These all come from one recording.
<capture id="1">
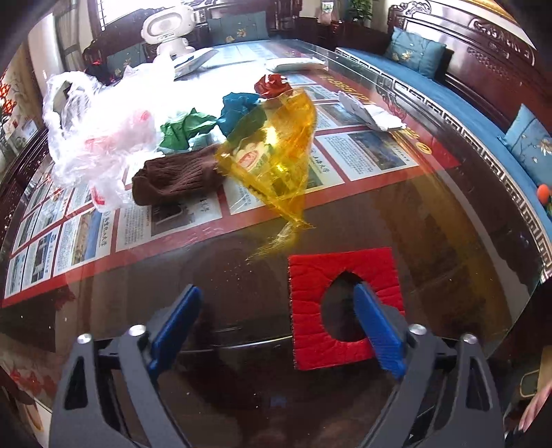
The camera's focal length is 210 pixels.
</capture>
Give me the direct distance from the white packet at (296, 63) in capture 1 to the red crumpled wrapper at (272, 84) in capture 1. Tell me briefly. Just about 202 millimetres.
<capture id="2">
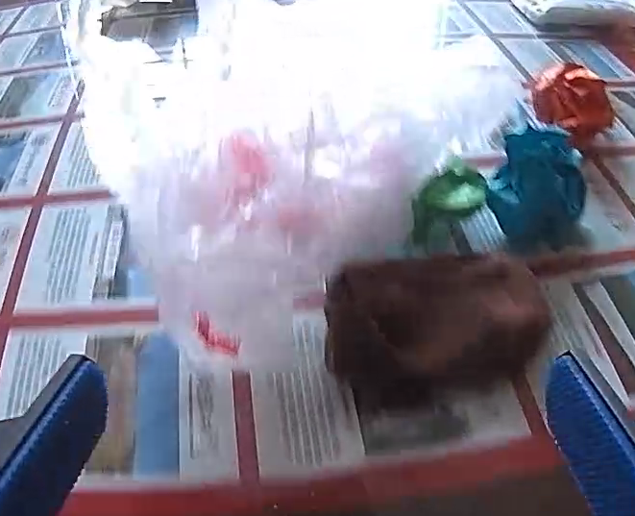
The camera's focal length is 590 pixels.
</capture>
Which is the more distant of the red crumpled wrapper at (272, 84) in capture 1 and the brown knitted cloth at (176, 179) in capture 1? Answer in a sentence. The red crumpled wrapper is further.
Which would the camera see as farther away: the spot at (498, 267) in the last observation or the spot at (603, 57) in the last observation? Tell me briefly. The spot at (603, 57) in the last observation.
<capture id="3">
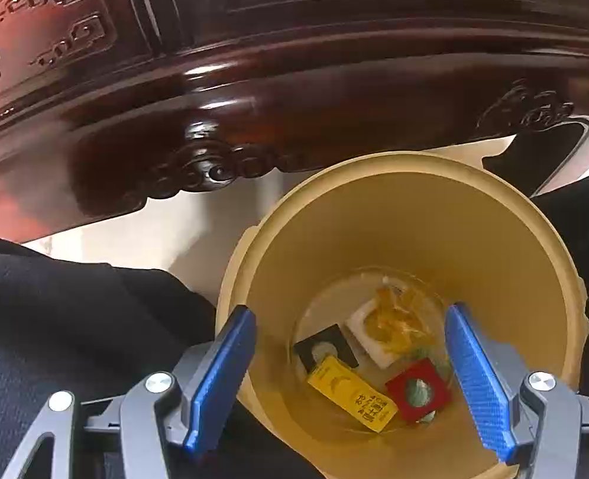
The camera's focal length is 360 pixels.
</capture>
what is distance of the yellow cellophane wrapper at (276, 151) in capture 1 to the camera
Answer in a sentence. The depth is 118 millimetres.
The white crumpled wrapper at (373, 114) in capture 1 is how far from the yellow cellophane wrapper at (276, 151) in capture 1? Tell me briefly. Somewhere around 185 millimetres.
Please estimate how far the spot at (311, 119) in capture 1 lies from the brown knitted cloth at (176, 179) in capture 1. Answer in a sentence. The distance is about 116 millimetres.
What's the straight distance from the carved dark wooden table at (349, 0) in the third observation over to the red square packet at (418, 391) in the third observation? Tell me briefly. ~413 millimetres
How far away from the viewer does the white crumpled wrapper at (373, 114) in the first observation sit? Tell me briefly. Roughly 217 millimetres from the viewpoint.
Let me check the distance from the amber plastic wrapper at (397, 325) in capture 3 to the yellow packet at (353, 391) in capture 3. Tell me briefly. About 100 millimetres apart.
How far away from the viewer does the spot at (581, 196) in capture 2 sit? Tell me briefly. Estimated at 250 millimetres.
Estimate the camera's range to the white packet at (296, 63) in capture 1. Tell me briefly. Estimated at 345 millimetres.
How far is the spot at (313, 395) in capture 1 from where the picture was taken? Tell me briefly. 89 millimetres.
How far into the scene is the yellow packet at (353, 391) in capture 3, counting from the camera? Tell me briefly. Approximately 421 millimetres.
